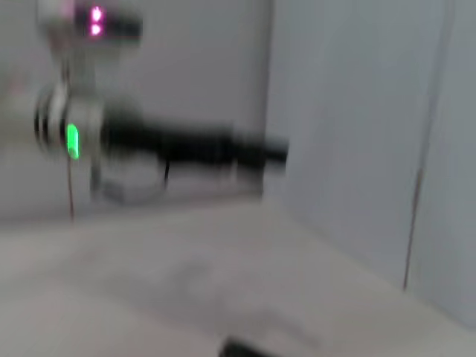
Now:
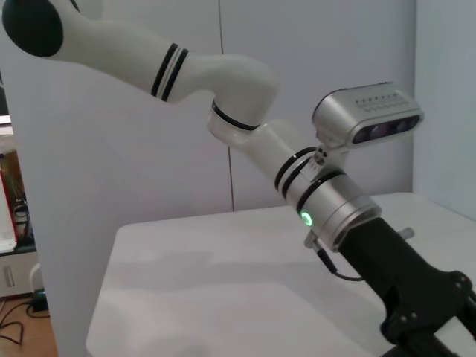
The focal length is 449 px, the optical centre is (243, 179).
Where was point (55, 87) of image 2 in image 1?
out of view
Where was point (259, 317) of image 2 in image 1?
out of view
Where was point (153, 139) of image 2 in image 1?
out of view
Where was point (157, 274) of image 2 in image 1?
out of view
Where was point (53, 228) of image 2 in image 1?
out of view
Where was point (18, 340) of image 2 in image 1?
out of view
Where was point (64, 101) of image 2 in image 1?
out of view
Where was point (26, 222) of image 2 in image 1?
out of view
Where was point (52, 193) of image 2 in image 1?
out of view
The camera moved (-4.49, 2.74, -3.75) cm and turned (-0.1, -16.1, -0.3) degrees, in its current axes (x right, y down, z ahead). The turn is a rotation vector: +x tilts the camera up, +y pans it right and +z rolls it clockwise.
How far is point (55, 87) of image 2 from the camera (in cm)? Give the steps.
In image 1: out of view, so can't triangulate
Depth by eye ≈ 80.7 cm
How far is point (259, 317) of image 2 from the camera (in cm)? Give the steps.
In image 1: out of view, so can't triangulate
Depth by eye ≈ 52.0 cm
